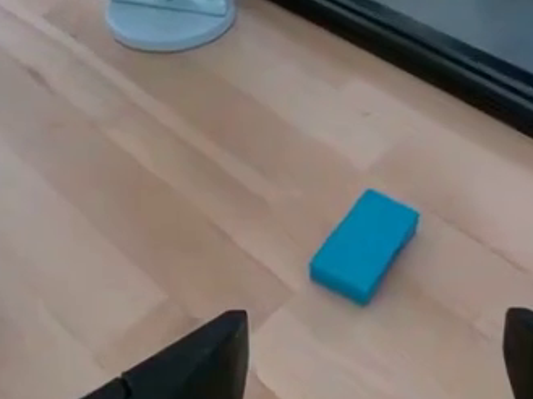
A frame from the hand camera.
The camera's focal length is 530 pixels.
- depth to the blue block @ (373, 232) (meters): 0.283
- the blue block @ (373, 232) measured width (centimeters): 3.5
